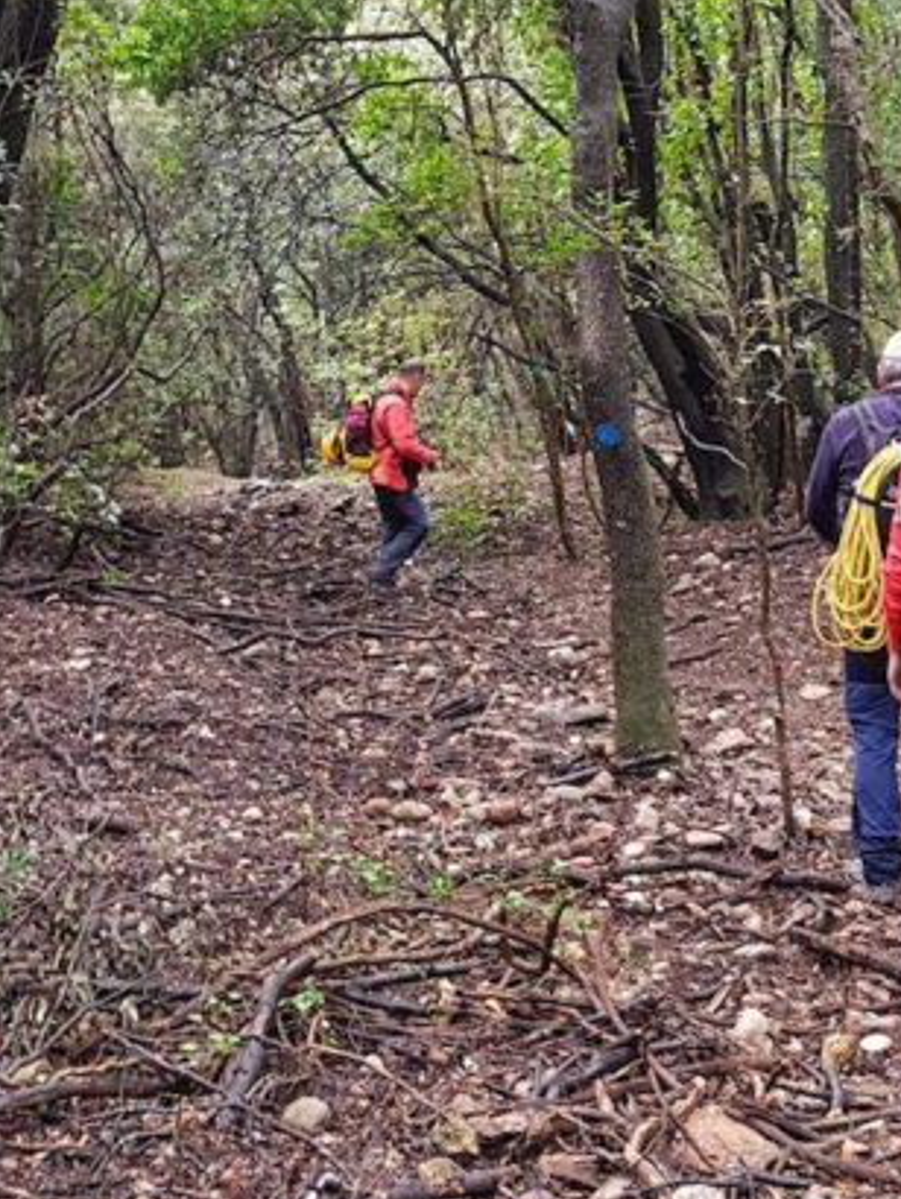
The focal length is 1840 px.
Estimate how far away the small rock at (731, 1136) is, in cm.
444.9
